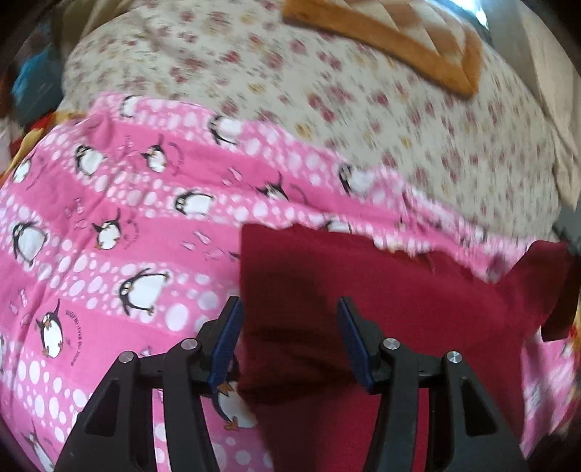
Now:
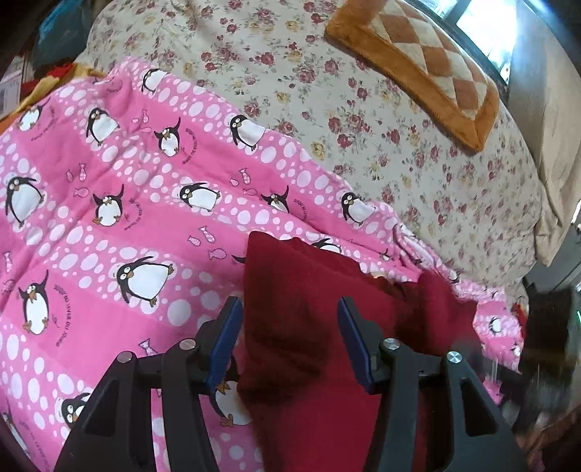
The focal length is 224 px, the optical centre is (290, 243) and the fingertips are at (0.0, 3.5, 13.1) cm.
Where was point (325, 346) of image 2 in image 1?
[332, 334]
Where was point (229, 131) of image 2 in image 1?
[209, 134]
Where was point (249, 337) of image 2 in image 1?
[248, 336]
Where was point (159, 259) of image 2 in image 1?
[156, 269]
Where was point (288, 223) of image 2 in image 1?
[289, 210]
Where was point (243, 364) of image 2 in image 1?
[244, 364]
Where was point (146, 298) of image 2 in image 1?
[145, 308]
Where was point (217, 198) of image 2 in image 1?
[211, 201]
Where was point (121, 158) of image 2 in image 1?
[113, 185]
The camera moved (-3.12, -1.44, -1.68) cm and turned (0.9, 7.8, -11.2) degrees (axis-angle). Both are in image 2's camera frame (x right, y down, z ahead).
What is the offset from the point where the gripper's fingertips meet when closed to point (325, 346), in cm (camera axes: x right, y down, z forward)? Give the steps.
In image 1: (332, 334)
Lens distortion: small
Corrected for the turn = (332, 334) rotated by (-0.9, -7.8, 11.2) degrees = (283, 341)
Disparity in x = 283 - 325 = -42 px
Pixels from centre = 283 - 290 = -7 px
Depth = (focal length * move right - pixels from centre * move ahead) / disparity = (224 * (-3.12) - (-7) * (-1.68)) / (-42) = (-698.88 - 11.76) / (-42) = -710.64 / (-42) = 16.9 cm
Right of the camera: about 2.9 cm
Down from the camera: about 8.5 cm
From the fingertips = (right, down, depth) - fingertips = (2.9, 8.5, 16.9) - (0.0, 3.5, 13.1) = (2.9, 5.0, 3.8) cm
Would closing now pinch that exact spot? no
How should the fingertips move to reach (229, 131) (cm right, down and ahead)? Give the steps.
In image 1: (209, 134)
Lens distortion: noticeable, but triangulation still works here
Corrected for the turn = (209, 134) rotated by (-0.9, -7.8, 11.2) degrees = (198, 115)
Disparity in x = 198 - 229 = -31 px
Pixels from centre = 198 - 290 = -92 px
Depth = (focal length * move right - pixels from centre * move ahead) / disparity = (224 * (-3.12) - (-92) * (-1.68)) / (-31) = (-698.88 - 154.56) / (-31) = -853.44 / (-31) = 27.5 cm
Right of the camera: about -8.5 cm
Down from the camera: about -15.5 cm
From the fingertips = (right, down, depth) - fingertips = (-8.5, -15.5, 27.5) - (0.0, 3.5, 13.1) = (-8.5, -19.0, 14.4) cm
Would closing now pinch that exact spot? no
